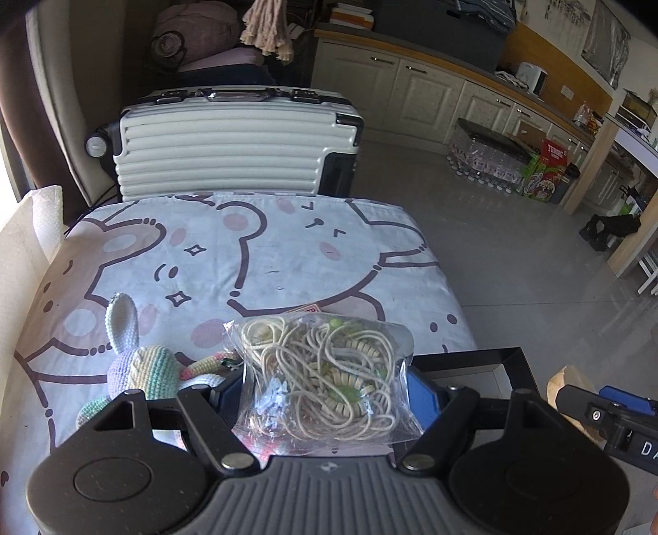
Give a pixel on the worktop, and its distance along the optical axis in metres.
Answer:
[267,255], 0.470 metres

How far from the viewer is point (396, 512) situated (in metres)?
0.045

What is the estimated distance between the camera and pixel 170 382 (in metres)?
0.273

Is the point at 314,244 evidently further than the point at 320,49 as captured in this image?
No

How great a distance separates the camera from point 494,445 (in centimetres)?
6.1

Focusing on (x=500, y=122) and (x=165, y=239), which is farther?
(x=500, y=122)

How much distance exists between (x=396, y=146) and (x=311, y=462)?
1.961 m

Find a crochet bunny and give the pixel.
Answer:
(136, 362)

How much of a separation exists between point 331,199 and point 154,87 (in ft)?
2.067

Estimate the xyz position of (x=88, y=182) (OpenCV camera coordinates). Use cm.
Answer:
(-53.7, -26.1, 49.7)

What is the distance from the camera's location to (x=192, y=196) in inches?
21.26

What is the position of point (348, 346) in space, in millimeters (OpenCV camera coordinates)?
(9, 21, 139)

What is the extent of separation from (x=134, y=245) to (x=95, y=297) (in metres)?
0.118

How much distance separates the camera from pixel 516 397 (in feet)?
0.271

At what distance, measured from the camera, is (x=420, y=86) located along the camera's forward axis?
1.393 metres

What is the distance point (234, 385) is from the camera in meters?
0.120

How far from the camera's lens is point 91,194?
52.5cm

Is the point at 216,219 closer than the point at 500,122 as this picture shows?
Yes

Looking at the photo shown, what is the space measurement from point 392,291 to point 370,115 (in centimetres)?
151.4
